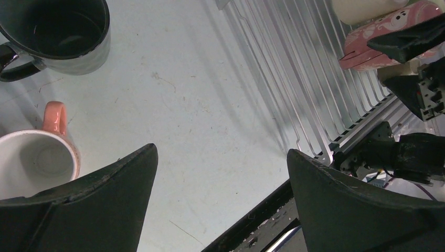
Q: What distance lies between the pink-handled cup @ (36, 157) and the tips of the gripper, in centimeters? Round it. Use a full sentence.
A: The gap between the jaw tips and the pink-handled cup @ (36, 157) is about 24 cm.
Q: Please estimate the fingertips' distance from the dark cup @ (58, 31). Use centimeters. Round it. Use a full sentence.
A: Right now, the dark cup @ (58, 31) is 27 cm from the gripper tips.
